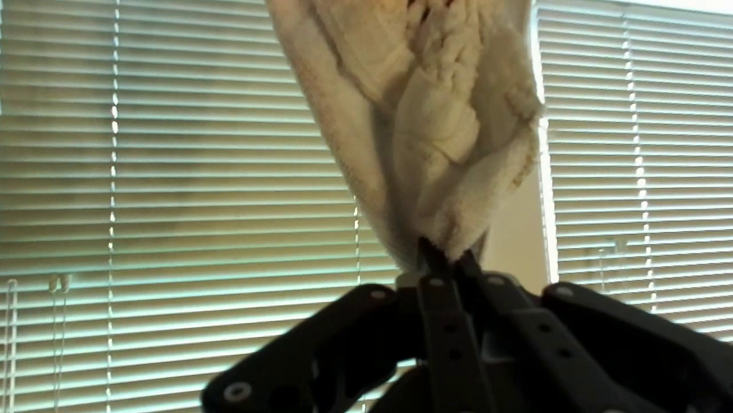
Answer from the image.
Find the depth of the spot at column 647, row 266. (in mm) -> 698 mm.
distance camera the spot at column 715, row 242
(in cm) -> 74 cm.
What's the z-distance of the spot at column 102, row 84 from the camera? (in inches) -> 22 in.
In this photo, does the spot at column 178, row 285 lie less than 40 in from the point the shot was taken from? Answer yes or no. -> Yes.
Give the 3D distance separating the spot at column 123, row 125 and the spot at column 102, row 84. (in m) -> 0.06 m.
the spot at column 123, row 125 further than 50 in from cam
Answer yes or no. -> No.
